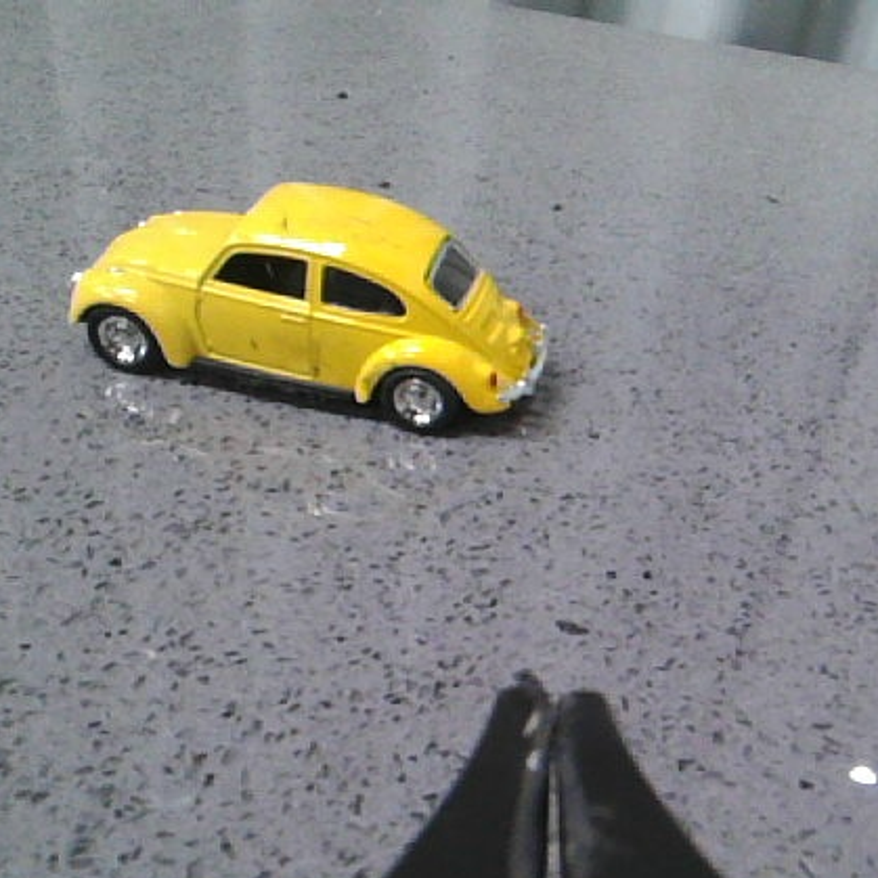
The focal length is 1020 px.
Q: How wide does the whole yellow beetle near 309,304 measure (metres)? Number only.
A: 0.047
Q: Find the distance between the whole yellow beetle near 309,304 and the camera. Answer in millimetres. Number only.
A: 226
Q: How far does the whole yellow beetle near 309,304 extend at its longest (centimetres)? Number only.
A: 10.5
